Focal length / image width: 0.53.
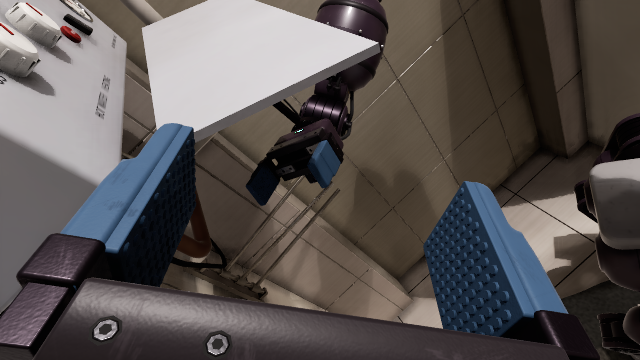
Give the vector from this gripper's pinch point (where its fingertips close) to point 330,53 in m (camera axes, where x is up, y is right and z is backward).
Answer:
(0.088, 0.006, -0.096)

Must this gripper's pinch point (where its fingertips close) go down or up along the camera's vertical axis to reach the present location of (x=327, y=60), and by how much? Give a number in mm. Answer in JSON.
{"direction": "up", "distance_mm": 81}

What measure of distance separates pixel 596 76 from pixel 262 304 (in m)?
1.412

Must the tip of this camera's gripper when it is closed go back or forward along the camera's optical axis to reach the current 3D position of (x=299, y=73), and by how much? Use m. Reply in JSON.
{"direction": "forward", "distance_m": 0.086}

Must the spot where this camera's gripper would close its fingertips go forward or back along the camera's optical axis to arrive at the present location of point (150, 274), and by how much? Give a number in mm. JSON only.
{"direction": "back", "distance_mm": 34}

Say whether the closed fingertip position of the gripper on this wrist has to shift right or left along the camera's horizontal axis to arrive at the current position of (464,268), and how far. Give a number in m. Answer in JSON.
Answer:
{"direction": "right", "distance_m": 0.046}

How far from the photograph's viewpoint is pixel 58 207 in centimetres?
18.2

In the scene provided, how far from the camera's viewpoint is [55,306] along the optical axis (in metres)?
0.063

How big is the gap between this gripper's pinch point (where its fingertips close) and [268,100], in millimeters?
97

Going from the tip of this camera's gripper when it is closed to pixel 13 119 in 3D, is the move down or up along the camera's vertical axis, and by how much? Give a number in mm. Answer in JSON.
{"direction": "up", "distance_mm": 34}

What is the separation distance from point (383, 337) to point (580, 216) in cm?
151.5

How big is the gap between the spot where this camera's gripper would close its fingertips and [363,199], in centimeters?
106.2

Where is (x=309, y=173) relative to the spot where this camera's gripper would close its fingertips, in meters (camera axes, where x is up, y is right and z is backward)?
(0.015, -0.017, -0.375)

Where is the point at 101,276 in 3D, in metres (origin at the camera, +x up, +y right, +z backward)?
(-0.021, -0.047, -0.075)

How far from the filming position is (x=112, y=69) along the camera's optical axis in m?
0.360

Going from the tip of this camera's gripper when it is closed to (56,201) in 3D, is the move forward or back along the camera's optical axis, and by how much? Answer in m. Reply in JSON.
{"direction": "forward", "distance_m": 0.049}

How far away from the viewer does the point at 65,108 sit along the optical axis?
215mm

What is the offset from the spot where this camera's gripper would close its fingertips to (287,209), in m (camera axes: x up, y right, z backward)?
(-0.072, -0.086, -0.773)

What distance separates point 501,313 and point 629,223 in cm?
79.4

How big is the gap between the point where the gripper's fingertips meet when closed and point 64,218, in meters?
0.150
